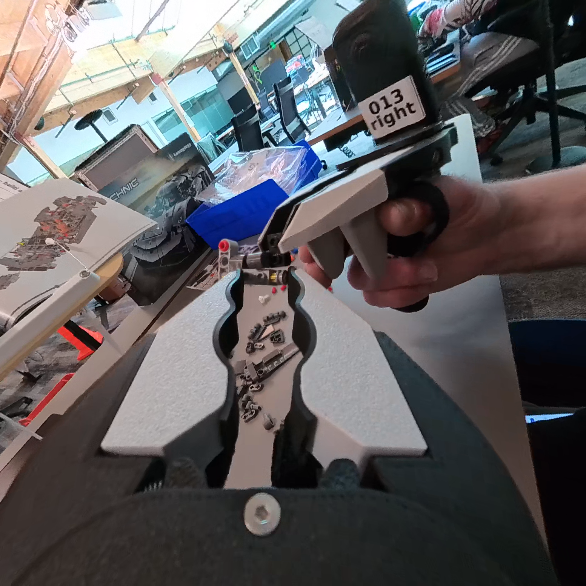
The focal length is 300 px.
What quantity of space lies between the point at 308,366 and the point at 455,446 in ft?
0.118

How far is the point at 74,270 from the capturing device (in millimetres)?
375

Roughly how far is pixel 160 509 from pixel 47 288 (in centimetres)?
40.6

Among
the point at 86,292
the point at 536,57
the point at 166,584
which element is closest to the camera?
the point at 166,584

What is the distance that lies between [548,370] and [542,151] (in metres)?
1.565

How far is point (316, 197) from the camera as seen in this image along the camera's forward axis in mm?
149

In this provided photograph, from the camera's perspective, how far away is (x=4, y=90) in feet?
15.200

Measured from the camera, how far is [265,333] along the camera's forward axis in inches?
15.26

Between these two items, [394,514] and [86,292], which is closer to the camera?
[394,514]

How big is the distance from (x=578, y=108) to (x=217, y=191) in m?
2.277

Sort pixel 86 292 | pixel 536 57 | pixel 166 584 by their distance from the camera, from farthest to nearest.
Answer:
pixel 536 57
pixel 86 292
pixel 166 584

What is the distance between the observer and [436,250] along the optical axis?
22.7 centimetres

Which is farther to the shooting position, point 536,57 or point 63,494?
point 536,57

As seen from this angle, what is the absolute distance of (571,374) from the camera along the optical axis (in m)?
0.728

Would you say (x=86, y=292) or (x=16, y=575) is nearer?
(x=16, y=575)

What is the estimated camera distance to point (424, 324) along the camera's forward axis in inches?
11.25

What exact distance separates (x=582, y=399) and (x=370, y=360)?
2.873 ft

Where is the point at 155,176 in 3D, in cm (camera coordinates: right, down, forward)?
(-34.0, -28.4, 72.1)

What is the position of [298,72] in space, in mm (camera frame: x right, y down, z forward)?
(41, -3350, 4767)

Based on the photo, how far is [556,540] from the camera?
0.339 m

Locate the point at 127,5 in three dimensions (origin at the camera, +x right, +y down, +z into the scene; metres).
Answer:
(-2.373, -4.077, 4.236)

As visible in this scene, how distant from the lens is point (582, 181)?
235mm
